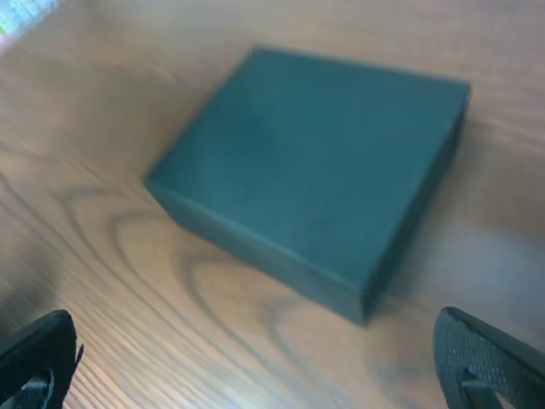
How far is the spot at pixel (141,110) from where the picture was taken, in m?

The depth of the spot at pixel (141,110) is 0.490 metres.

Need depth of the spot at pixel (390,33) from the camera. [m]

The distance between the lens and the spot at pixel (390,33) is 0.453 metres.

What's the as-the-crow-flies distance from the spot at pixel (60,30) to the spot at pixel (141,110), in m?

Measured in 3D, the distance from the spot at pixel (60,30) to the spot at pixel (141,110) is 0.386 metres.

